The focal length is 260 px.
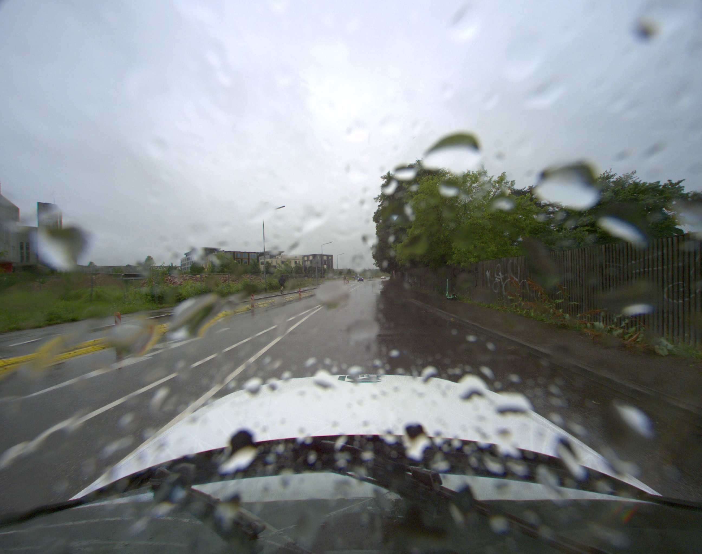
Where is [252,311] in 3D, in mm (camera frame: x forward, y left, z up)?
(13668, 5410, -1847)

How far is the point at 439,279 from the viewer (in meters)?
18.9

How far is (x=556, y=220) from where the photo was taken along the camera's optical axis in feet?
171

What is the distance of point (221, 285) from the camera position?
25166mm

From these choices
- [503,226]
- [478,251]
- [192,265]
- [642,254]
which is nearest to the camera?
[642,254]

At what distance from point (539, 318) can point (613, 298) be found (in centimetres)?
194

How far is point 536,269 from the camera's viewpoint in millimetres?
8604

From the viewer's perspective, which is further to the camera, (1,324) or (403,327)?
(1,324)

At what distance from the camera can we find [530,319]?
7.95m

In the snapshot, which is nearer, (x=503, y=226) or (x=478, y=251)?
(x=478, y=251)

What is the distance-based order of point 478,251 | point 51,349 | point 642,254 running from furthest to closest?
point 478,251
point 51,349
point 642,254

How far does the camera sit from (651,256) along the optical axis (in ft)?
17.3

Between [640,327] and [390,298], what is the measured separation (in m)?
63.6

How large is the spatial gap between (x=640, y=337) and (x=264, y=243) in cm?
2732

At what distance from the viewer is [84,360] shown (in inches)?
244

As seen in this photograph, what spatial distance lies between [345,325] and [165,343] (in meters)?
4.68

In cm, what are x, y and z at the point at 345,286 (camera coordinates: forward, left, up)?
(4945, 202, -204)

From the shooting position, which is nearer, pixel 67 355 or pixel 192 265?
pixel 67 355

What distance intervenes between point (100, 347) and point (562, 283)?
1211 cm

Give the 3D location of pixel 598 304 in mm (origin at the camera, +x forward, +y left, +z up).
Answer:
(6422, -5930, -700)

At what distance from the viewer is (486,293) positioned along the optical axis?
39.5ft

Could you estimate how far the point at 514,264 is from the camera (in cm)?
980

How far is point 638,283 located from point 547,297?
2.40 meters
